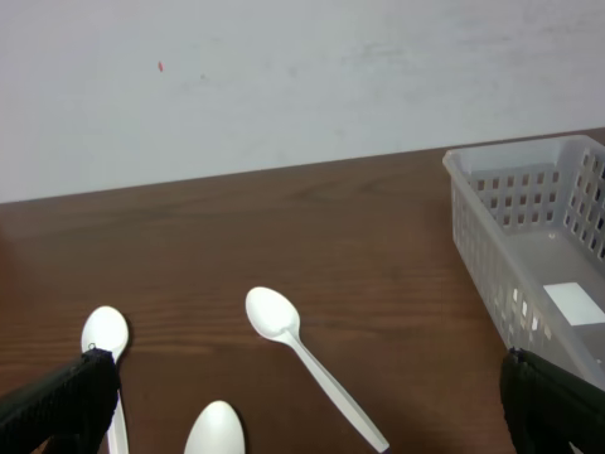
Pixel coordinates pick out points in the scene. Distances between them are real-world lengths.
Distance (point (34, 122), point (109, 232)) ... 21.1 centimetres
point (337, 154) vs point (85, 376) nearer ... point (85, 376)
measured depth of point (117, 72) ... 53.0 centimetres
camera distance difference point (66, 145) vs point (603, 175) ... 26.9 centimetres
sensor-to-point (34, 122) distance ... 56.9 centimetres
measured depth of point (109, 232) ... 51.0 centimetres
